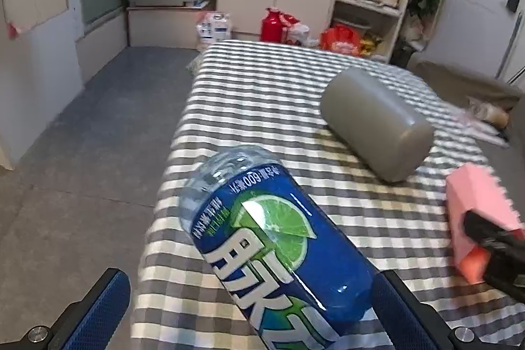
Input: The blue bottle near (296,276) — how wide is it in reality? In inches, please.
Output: 2.3 in
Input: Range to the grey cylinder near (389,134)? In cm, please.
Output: 22.2 cm
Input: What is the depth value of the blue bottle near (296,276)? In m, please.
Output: 0.116 m
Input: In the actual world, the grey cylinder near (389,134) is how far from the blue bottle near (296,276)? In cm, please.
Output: 16.5 cm
